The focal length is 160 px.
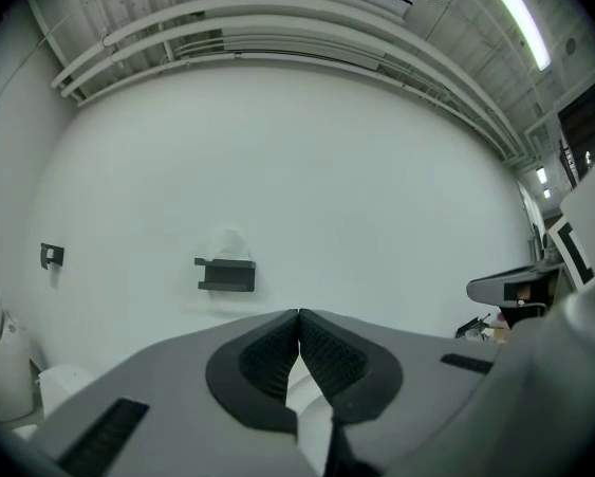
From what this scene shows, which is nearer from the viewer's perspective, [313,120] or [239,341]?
[239,341]

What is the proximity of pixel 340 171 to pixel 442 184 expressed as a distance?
722mm

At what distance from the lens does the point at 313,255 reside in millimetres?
548

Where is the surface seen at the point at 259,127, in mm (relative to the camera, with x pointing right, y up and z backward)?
(-178, 518, -639)

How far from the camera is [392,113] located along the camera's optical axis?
2.767 feet

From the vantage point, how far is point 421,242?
630 millimetres

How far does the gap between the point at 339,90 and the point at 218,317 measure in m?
1.413

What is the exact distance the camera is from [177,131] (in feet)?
1.896

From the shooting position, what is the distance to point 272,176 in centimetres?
59.1

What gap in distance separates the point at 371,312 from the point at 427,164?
0.940 m

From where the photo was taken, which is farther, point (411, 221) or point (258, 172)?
point (411, 221)

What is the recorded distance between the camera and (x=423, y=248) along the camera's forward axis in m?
0.626

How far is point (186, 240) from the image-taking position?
0.493 meters

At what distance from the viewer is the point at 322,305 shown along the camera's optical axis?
516 mm

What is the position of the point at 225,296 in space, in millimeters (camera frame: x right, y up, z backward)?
(-234, -191, -478)

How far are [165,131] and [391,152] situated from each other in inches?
47.24

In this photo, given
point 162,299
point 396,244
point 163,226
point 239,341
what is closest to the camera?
point 239,341

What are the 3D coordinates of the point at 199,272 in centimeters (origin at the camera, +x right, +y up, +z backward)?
(-32.9, -11.5, -47.9)

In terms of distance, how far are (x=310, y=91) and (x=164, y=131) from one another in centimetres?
86.1

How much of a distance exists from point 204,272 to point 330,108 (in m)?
1.021

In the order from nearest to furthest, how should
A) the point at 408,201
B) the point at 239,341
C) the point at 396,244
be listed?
the point at 239,341, the point at 396,244, the point at 408,201

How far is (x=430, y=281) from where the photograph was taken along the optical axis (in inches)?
23.43

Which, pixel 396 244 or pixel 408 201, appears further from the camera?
pixel 408 201
